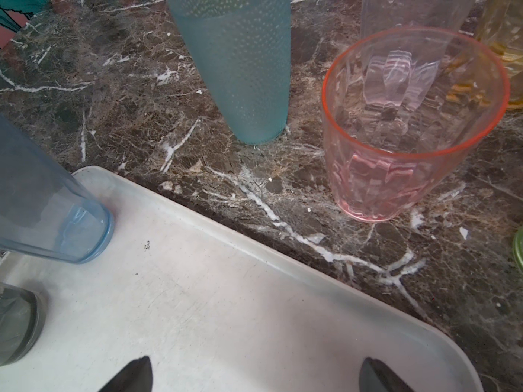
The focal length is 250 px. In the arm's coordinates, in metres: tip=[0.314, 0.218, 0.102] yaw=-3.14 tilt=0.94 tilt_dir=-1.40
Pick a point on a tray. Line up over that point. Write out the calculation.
Tray: at (257, 336)
Going straight down, the gripper lands at: (278, 368)
Offset right in the image ≈ -0.014 m
Offset up in the image ≈ 0.019 m
Image right, in the arm's axes = (cos(yaw), sin(yaw)) = (cos(-3.14), sin(-3.14)) = (-1.000, -0.002)
Image up, in the arm's axes = (-sin(yaw), cos(yaw)) = (0.002, -1.000)
Move = offset right * image right + offset up * image up = -0.014 * (-1.000, -0.002) + 0.019 * (0.002, -1.000) = (0.014, -0.019) m
Goal = tip + move = (0.314, 0.218) + (0.014, -0.019) = (0.328, 0.199) m
Distance to move = sqrt(0.014^2 + (-0.019)^2) = 0.024 m
Lined up before the move (within 0.02 m)? 0.024 >= 0.02, so no
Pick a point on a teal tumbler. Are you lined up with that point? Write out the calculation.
Teal tumbler: at (235, 32)
Going straight down, the gripper lands at: (278, 368)
Offset right in the image ≈ -0.004 m
Offset up in the image ≈ 0.170 m
Image right, in the arm's axes = (cos(yaw), sin(yaw)) = (cos(-3.14), sin(-3.14)) = (-1.000, -0.002)
Image up, in the arm's axes = (-sin(yaw), cos(yaw)) = (0.002, -1.000)
Move = offset right * image right + offset up * image up = -0.004 * (-1.000, -0.002) + 0.170 * (0.002, -1.000) = (0.004, -0.170) m
Goal = tip + move = (0.314, 0.218) + (0.004, -0.170) = (0.318, 0.048) m
Distance to move = sqrt(0.004^2 + (-0.170)^2) = 0.170 m
Lined up (within 0.02 m)? 0.170 >= 0.02, so no
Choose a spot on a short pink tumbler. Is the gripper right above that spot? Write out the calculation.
Short pink tumbler: at (416, 91)
Going straight down, the gripper lands at: (278, 368)
Offset right in the image ≈ 0.103 m
Offset up in the image ≈ 0.147 m
Image right, in the arm's axes = (cos(yaw), sin(yaw)) = (cos(-3.14), sin(-3.14)) = (-1.000, -0.002)
Image up, in the arm's axes = (-sin(yaw), cos(yaw)) = (0.002, -1.000)
Move = offset right * image right + offset up * image up = 0.103 * (-1.000, -0.002) + 0.147 * (0.002, -1.000) = (-0.103, -0.147) m
Goal = tip + move = (0.314, 0.218) + (-0.103, -0.147) = (0.211, 0.071) m
Distance to move = sqrt((-0.103)^2 + (-0.147)^2) = 0.179 m
Lined up (within 0.02 m)? 0.179 >= 0.02, so no
